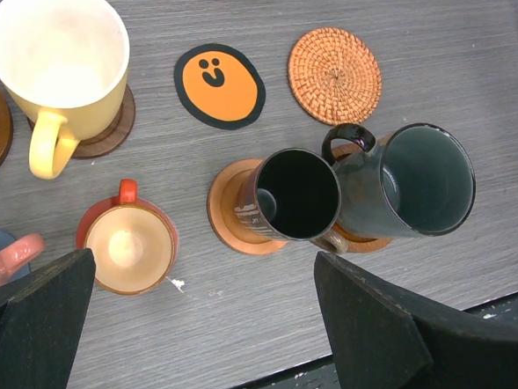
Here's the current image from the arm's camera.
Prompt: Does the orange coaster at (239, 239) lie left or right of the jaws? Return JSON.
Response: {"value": "right"}

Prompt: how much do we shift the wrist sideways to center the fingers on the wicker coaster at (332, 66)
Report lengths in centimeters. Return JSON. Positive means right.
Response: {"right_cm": 13.1}

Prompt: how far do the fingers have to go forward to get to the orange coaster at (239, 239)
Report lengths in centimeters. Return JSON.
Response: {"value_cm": 11.8}

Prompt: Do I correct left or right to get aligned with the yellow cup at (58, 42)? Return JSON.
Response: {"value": "left"}

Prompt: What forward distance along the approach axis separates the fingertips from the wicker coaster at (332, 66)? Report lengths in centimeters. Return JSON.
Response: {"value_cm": 28.4}

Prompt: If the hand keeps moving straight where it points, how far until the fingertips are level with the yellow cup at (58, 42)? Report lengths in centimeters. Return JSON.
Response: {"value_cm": 17.7}

